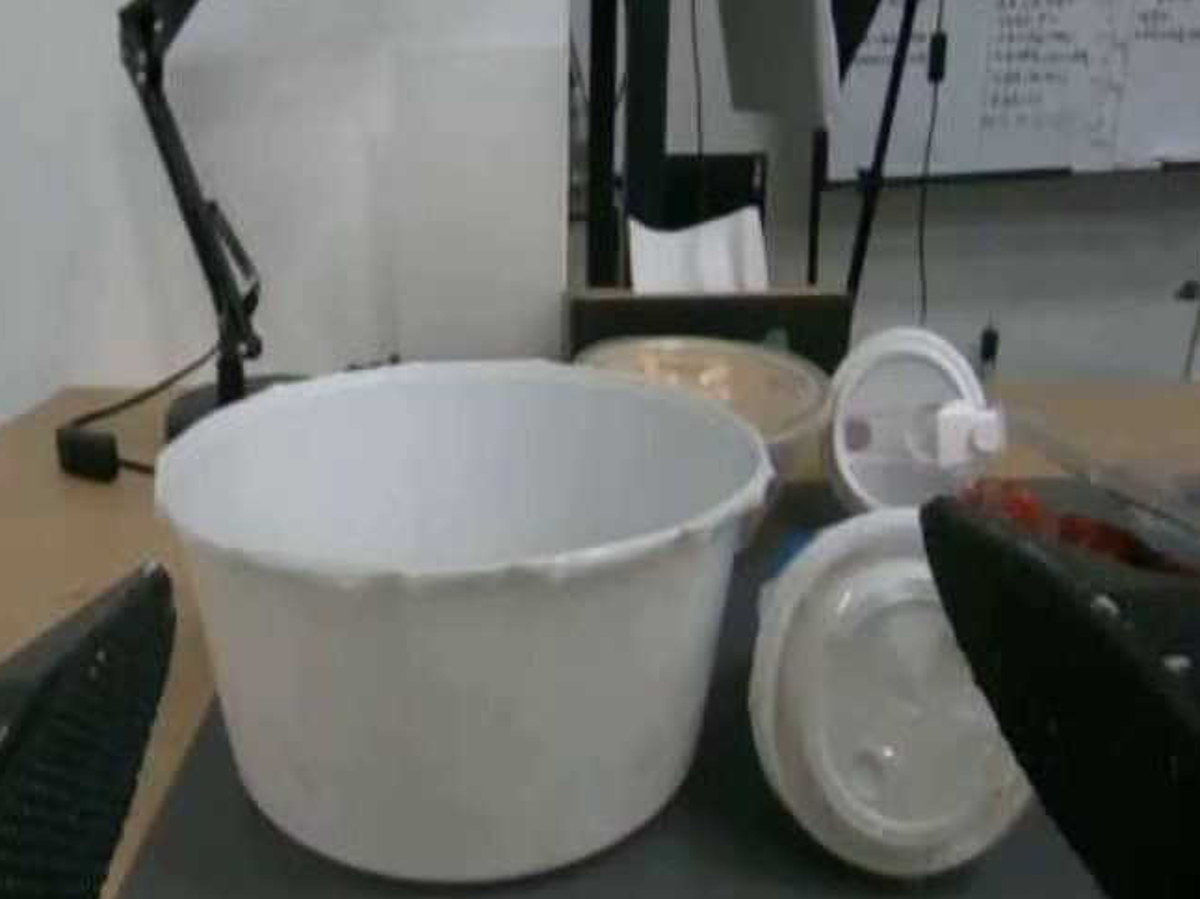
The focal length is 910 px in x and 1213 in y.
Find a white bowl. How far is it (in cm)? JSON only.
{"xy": [450, 699], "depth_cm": 26.0}
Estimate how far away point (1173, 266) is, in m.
2.798
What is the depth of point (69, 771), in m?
0.089
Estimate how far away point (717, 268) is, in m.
0.779
